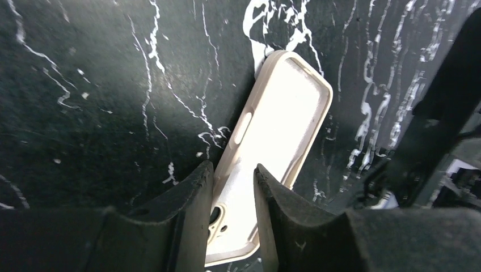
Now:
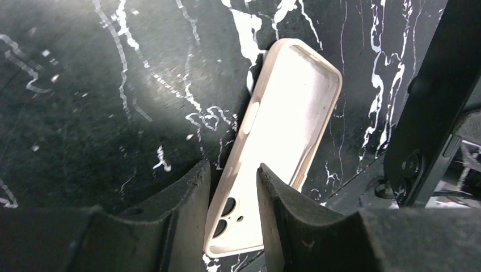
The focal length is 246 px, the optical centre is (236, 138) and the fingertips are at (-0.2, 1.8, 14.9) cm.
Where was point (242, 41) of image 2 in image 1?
[256, 68]
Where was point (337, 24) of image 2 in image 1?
[338, 56]
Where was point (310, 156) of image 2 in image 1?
[296, 168]
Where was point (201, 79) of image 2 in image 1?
[216, 101]
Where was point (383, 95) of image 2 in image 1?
[370, 121]
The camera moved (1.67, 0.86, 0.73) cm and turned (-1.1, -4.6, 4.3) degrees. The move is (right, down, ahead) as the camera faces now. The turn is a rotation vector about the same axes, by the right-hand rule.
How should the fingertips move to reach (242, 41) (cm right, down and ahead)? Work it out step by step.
Same point in image 1: (256, 68)
Lens distortion: small
Corrected for the turn = (256, 68) rotated by (1.1, 4.6, -4.3) degrees = (271, 60)
Disparity in x = 271 − 242 = 29 px
Pixels from centre = 271 − 236 = 35 px
Depth = (focal length × move right − pixels from centre × move ahead) / disparity = (246 × 1.67 − 35 × 0.73) / 29 = (410.82 − 25.55) / 29 = 385.27 / 29 = 13.3 cm
Right of the camera = (x − centre x) × depth / focal length = (242 − 236) × 13.3 / 246 = 0.3 cm
Down from the camera = (y − centre y) × depth / focal length = (41 − 138) × 13.3 / 246 = -5.2 cm
Offset = (right, down, depth) − fingertips = (0.3, -5.2, 13.3) − (-0.2, 1.8, 14.9) = (0.5, -7.0, -1.6) cm
Between the fingers? no
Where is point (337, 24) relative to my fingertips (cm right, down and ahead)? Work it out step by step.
Same point in image 1: (338, 56)
Lens distortion: small
Corrected for the turn = (338, 56) rotated by (1.1, 4.6, -4.3) degrees = (356, 39)
Disparity in x = 356 − 337 = 19 px
Pixels from centre = 356 − 236 = 120 px
Depth = (focal length × move right − pixels from centre × move ahead) / disparity = (246 × 1.67 − 120 × 0.73) / 19 = (410.82 − 87.6) / 19 = 323.22 / 19 = 17.0 cm
Right of the camera ≈ 7.1 cm
Down from the camera ≈ -8.0 cm
Offset = (right, down, depth) − fingertips = (7.1, -8.0, 17.0) − (-0.2, 1.8, 14.9) = (7.3, -9.8, 2.1) cm
Between the fingers? no
